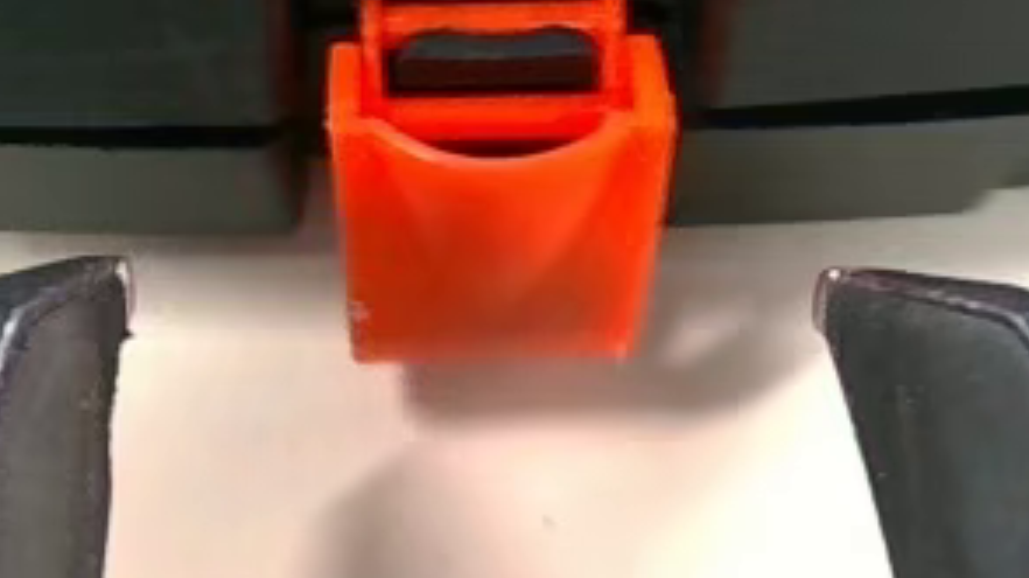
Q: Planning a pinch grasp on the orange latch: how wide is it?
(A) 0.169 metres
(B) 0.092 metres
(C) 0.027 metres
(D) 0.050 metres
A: C
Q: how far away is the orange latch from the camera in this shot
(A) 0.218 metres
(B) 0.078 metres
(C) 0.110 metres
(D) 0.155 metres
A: C
